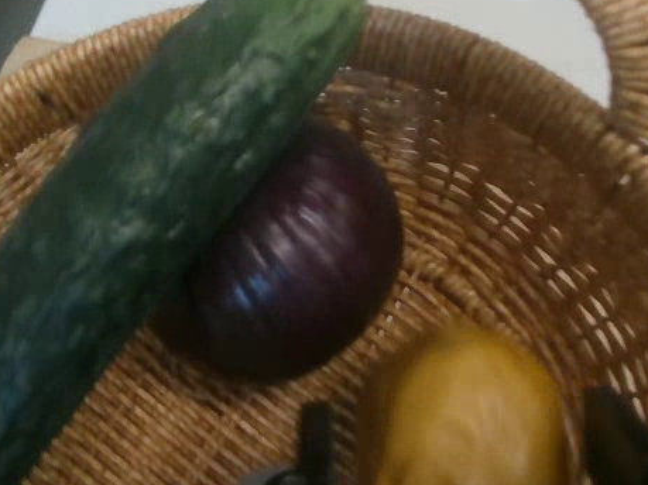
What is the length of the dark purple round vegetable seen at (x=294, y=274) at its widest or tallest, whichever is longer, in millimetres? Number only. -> 74
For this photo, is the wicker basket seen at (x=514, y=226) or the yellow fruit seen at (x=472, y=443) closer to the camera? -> yellow fruit
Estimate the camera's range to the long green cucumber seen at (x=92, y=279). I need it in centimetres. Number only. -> 19.6
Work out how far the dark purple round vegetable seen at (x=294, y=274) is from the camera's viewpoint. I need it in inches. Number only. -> 8.9
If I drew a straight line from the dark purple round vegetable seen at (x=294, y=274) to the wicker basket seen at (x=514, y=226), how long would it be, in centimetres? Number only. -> 7.7
